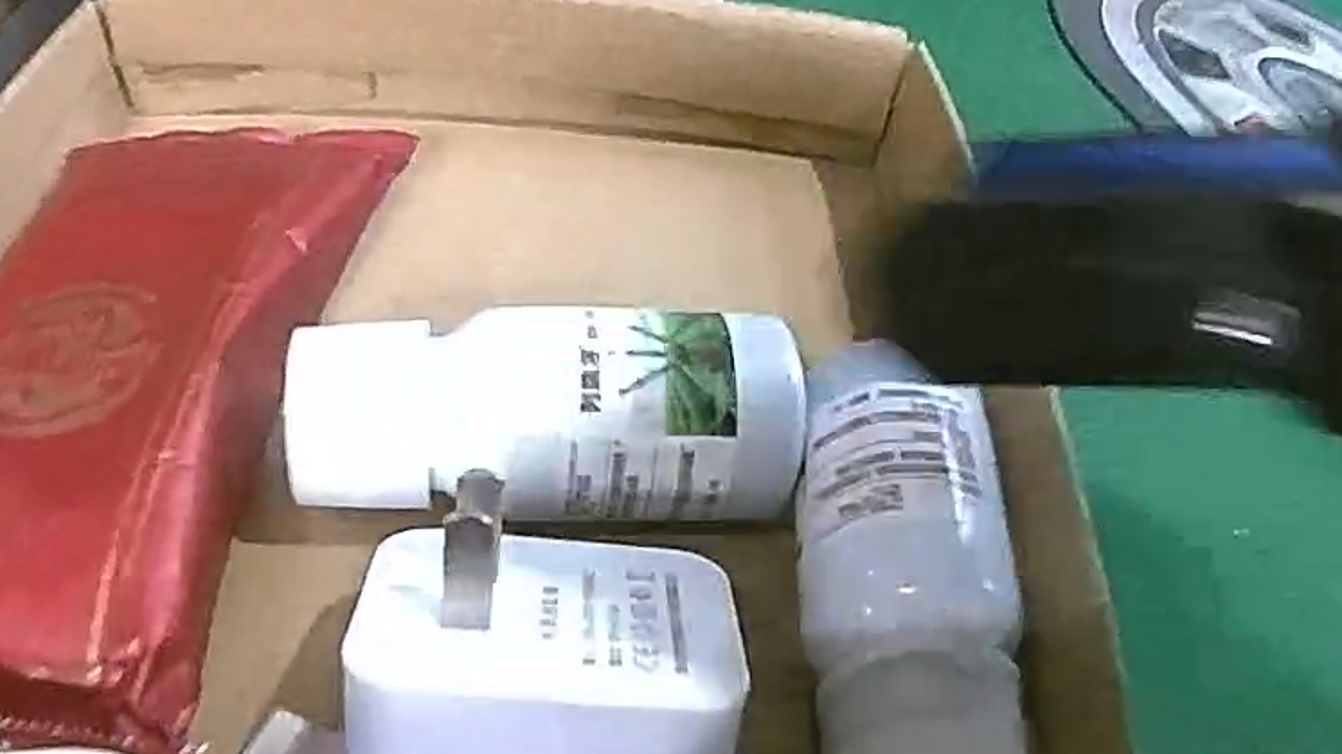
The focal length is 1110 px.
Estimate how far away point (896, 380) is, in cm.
16.6
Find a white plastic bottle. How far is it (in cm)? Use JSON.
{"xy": [551, 412], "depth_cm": 16.0}
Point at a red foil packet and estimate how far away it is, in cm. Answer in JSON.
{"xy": [63, 461], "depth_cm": 16.2}
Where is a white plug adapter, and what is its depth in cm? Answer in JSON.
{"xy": [540, 686], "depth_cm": 13.0}
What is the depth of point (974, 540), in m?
0.15
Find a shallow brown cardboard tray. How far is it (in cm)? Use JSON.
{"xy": [891, 101], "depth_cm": 24.3}
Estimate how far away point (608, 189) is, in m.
0.25
